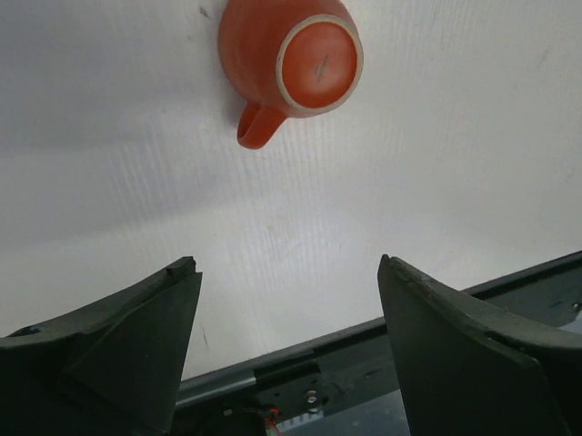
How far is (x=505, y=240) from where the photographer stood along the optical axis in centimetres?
34.8

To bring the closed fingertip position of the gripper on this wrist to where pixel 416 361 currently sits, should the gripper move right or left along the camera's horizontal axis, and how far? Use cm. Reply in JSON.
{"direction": "right", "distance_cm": 3.8}

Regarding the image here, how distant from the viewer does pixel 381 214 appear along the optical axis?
0.273m

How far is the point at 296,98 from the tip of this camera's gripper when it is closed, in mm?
68

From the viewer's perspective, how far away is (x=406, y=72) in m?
0.214

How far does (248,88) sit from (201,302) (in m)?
0.163

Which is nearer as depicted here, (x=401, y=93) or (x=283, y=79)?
(x=283, y=79)

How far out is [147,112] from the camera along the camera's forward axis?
0.591 ft

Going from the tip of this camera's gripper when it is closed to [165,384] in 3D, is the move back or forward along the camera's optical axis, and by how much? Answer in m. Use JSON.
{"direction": "back", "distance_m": 0.039}

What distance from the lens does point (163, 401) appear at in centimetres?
10.8

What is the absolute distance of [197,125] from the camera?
0.630ft

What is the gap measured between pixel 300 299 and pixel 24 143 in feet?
0.694

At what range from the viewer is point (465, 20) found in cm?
20.8

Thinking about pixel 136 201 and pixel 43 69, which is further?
pixel 136 201

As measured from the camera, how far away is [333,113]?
21.4 centimetres

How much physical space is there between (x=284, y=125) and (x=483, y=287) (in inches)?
11.99

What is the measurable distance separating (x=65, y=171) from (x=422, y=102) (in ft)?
0.698

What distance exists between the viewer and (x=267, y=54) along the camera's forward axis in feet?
0.454

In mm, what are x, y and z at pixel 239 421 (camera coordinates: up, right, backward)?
(-193, -52, -344)

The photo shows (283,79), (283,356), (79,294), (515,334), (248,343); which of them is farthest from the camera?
(283,356)

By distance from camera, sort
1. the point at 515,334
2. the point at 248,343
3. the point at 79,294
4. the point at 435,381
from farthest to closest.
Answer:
the point at 248,343
the point at 79,294
the point at 435,381
the point at 515,334

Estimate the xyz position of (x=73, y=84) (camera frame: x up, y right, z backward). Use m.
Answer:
(0.065, -0.102, -0.163)

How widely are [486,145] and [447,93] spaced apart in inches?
2.57

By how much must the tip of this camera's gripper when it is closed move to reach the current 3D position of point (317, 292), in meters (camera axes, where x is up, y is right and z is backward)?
(-0.040, 0.022, -0.149)

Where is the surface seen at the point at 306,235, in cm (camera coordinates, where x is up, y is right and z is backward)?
(-0.9, 1.0, -26.1)

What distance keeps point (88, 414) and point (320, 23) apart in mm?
139

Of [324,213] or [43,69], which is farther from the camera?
[324,213]
